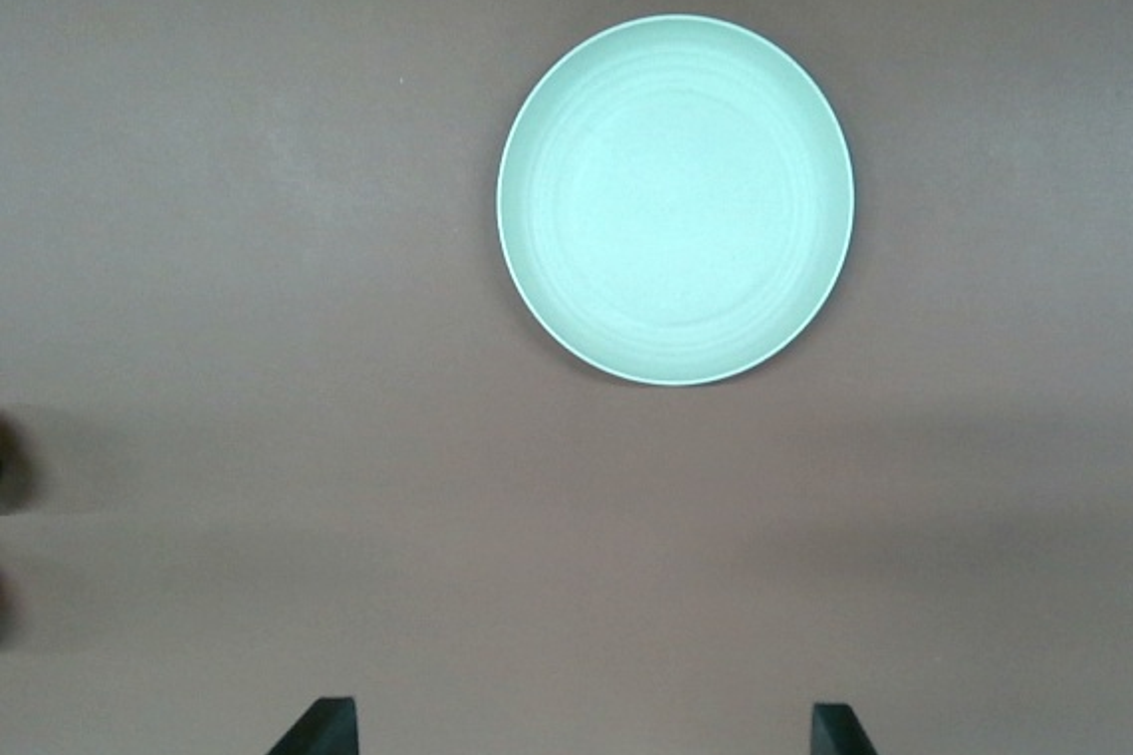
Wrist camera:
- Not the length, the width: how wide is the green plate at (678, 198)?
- 22.8 cm
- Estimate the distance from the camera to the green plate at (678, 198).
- 50.5 cm
